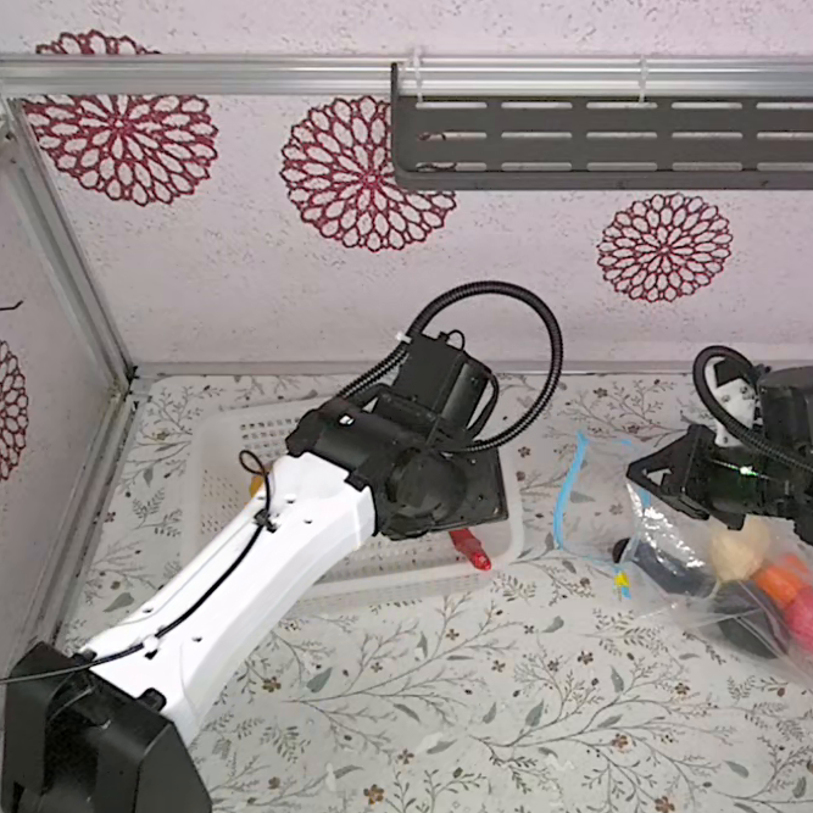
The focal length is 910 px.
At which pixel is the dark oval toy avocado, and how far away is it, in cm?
(755, 636), 88.2 cm
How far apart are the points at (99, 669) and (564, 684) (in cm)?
56.9
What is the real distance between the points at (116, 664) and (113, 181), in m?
0.778
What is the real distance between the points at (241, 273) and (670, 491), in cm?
67.5
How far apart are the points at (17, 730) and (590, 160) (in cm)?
74.8
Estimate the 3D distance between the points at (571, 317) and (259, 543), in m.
0.784
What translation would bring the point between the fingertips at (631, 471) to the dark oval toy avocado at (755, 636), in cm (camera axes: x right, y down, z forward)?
12.2, 16.2, 2.0
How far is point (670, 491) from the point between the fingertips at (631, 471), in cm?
10.6
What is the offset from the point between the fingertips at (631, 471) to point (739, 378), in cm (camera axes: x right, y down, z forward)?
8.5, -8.2, -6.6
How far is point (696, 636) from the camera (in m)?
0.940
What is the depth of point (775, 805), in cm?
86.9
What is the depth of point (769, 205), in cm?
109.9
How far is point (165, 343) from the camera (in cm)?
124.0
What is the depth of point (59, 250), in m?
1.092
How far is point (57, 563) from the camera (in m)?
1.092
